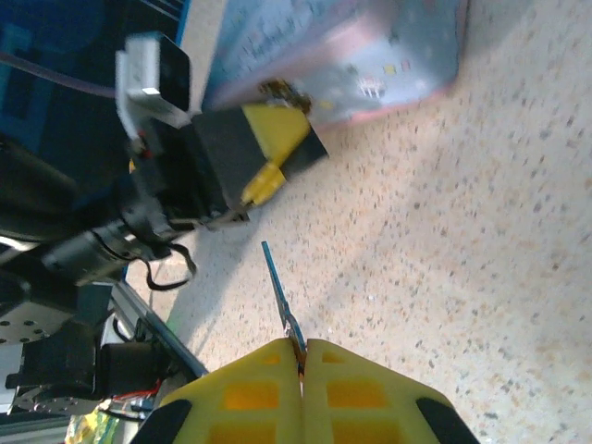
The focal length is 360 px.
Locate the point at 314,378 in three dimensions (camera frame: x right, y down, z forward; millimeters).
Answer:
(3, 30, 70)

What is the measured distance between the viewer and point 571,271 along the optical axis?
0.486ft

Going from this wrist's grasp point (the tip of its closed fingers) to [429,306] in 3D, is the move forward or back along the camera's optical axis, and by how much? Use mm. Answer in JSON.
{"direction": "forward", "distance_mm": 101}

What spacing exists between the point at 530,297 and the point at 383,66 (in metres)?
0.130

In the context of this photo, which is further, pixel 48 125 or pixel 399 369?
pixel 48 125

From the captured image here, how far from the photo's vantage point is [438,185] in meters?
0.202

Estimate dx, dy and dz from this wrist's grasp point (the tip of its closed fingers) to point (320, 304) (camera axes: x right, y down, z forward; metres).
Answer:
(0.015, 0.021, 0.164)

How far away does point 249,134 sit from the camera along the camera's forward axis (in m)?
0.207

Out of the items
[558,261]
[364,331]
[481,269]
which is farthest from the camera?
[364,331]

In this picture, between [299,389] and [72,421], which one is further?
[72,421]

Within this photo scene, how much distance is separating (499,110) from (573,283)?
0.091 m

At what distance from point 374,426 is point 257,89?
7.77 inches

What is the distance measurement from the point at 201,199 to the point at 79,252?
0.094 m

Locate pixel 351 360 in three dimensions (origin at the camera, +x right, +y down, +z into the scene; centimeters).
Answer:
(1.2, 2.9, 7.8)

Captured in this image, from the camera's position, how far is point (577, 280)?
146mm

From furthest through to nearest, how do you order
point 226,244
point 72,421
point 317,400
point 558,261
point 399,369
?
point 72,421 → point 226,244 → point 399,369 → point 558,261 → point 317,400

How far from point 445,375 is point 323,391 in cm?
14.0

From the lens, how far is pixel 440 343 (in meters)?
0.185

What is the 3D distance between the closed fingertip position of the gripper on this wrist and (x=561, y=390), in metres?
0.120

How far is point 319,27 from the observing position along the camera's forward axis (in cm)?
17.7

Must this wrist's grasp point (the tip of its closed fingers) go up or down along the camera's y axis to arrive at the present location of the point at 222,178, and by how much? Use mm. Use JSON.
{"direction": "up", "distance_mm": 62}

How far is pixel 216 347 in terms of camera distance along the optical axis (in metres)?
0.357

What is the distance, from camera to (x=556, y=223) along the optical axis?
0.510 ft

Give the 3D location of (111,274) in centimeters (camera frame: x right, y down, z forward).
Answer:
(-13.6, 3.5, 26.3)

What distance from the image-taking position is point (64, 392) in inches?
13.64

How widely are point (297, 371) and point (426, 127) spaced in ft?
0.604

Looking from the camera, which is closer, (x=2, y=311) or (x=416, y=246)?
(x=416, y=246)
